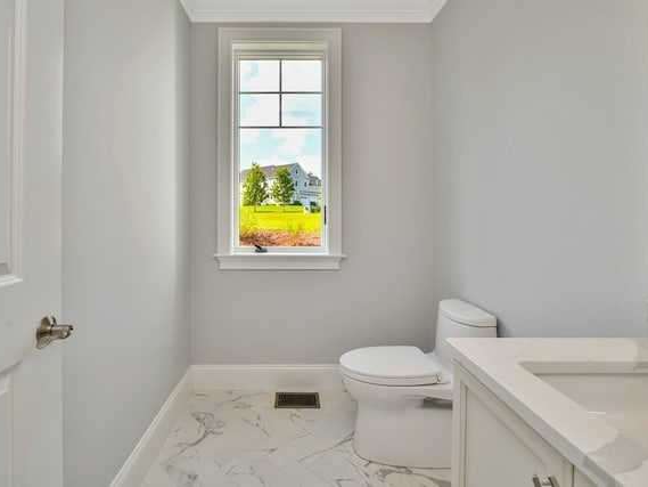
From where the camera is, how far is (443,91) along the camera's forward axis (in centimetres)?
227

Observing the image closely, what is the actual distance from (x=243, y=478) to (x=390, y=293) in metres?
1.34

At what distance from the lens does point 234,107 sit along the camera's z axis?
7.99 ft

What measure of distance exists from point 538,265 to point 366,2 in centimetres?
189

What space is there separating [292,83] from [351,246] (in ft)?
3.76

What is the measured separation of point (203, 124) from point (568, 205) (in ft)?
6.70

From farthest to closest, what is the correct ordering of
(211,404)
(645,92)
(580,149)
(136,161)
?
(211,404) > (136,161) > (580,149) > (645,92)

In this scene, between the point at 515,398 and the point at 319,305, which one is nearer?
the point at 515,398

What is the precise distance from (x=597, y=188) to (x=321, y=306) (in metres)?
1.64

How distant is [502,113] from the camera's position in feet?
5.45

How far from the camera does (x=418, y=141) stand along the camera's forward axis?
2.46 meters

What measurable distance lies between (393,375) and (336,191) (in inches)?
47.7

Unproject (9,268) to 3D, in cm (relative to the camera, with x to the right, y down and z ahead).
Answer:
(-57, 5, 68)

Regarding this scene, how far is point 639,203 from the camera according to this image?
1.06 meters

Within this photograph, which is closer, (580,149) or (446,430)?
(580,149)

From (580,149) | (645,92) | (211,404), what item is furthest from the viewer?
(211,404)

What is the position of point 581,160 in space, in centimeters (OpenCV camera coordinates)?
(82, -27, 124)

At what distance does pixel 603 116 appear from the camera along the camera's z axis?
3.80ft

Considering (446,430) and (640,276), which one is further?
(446,430)

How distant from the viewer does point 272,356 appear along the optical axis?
2.46 meters

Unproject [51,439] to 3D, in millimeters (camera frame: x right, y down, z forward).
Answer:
(-589, 424, 803)

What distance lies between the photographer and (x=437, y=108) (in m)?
2.36

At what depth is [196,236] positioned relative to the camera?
2413 millimetres
